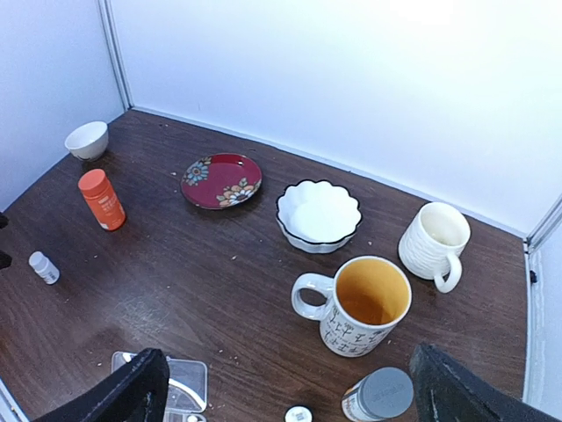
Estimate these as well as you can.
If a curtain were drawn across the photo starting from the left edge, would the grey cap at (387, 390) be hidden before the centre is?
no

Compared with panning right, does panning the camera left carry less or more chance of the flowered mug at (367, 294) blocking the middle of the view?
less

